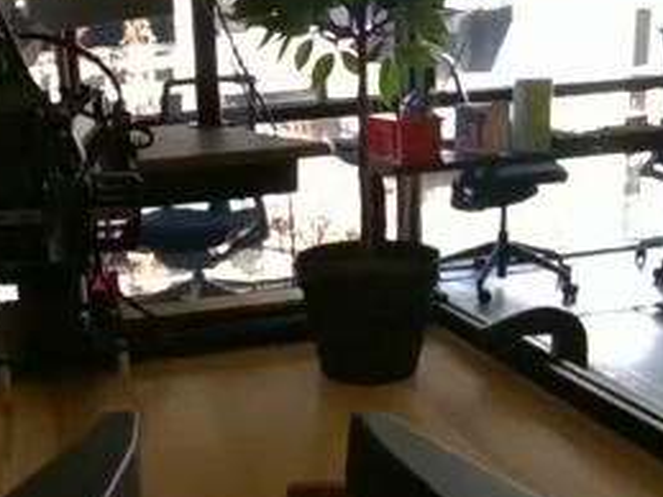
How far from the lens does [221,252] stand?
2.522 metres

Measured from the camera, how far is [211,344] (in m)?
0.770

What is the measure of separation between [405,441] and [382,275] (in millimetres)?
571

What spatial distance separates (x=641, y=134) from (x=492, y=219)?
4.291 feet

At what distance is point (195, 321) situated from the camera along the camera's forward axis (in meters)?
0.775

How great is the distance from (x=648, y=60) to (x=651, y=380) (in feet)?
4.848

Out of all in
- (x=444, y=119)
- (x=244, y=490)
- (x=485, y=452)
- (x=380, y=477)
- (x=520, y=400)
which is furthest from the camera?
(x=444, y=119)

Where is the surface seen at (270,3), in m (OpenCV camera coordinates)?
(-0.048, -0.180, 0.624)

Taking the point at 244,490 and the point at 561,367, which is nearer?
the point at 244,490

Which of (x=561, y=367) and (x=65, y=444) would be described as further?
(x=561, y=367)

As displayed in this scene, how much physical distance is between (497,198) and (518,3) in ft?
2.487

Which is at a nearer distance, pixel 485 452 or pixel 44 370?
pixel 485 452

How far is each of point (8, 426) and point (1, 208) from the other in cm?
16.7

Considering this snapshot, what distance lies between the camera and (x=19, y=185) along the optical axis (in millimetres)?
562

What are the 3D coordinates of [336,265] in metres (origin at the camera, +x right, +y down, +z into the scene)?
(0.001, 0.014, 0.681)

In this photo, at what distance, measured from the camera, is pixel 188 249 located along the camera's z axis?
245.6cm

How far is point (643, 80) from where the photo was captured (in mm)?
3673

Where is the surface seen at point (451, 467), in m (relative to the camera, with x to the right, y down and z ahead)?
(0.012, 0.023, 0.089)

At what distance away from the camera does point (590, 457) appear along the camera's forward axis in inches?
21.83

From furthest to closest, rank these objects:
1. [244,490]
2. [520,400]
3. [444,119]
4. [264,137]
[444,119] > [264,137] > [520,400] > [244,490]

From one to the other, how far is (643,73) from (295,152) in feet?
9.636

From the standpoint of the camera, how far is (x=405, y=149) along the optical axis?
2573 mm

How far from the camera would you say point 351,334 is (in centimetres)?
67.6
